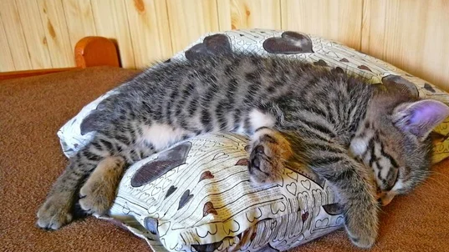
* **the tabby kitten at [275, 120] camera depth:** 589 millimetres
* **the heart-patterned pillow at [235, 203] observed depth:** 487 millimetres
